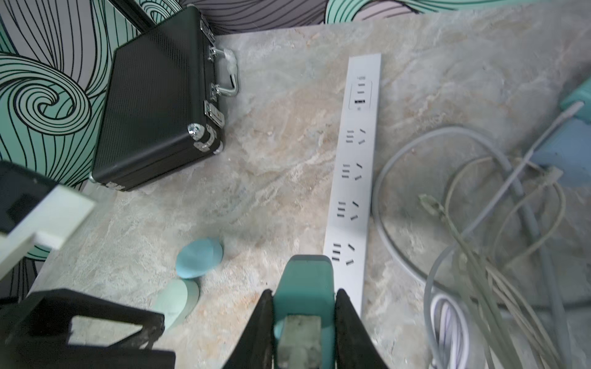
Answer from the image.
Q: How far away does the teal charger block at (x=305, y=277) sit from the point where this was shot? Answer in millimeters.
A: It's 90 millimeters away.
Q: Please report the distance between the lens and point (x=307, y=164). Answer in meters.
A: Roughly 0.286 meters.
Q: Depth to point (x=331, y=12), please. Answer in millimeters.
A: Its depth is about 363 millimeters.
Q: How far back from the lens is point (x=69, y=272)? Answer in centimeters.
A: Around 35.5 centimeters.
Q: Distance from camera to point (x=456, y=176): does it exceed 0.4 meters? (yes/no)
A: no
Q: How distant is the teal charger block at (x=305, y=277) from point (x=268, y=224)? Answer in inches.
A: Approximately 7.5 inches.
